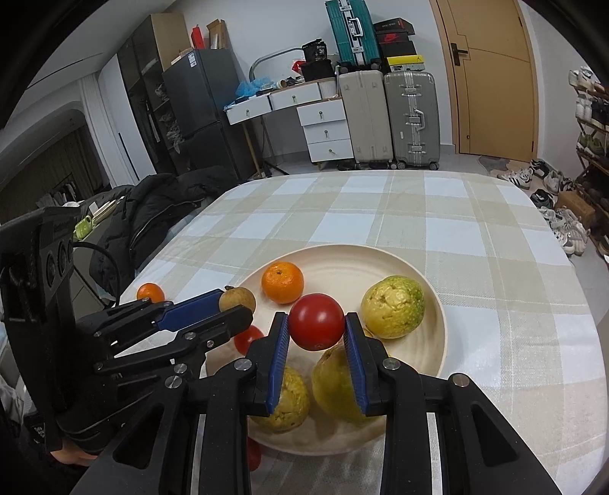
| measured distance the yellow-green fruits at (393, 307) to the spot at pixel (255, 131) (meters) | 3.08 |
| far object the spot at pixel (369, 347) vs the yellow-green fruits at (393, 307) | yellow-green fruits at (393, 307) |
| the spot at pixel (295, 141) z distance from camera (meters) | 2.59 |
